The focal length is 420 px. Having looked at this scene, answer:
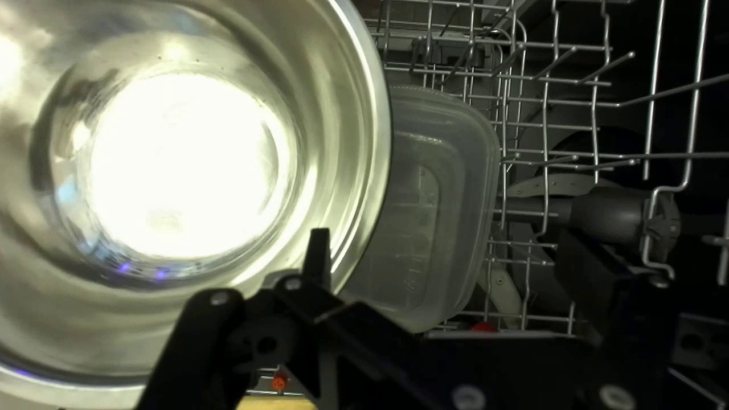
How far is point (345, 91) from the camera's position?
0.251 m

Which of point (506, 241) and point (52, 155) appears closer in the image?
point (52, 155)

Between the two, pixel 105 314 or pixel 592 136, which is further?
pixel 592 136

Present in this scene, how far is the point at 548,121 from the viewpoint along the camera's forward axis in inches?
16.70

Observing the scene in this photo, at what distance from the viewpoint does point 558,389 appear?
8.1 centimetres

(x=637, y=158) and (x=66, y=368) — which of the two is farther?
(x=637, y=158)

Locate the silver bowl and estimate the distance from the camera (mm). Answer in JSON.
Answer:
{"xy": [182, 165], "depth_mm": 304}

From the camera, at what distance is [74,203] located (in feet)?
0.904

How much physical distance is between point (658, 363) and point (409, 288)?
0.291 metres

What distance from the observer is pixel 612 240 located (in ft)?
1.202

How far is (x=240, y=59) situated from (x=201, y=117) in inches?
2.07

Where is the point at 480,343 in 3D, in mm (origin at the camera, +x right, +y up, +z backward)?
(26, -31, -94)

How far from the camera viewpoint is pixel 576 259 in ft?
0.472

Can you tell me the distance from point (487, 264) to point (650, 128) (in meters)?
0.194

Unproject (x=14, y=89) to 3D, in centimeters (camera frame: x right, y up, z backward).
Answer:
(-20.8, 6.9, -24.7)

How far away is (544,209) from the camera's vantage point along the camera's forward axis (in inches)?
15.61

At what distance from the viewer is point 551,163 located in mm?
388

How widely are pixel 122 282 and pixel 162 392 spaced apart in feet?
0.723
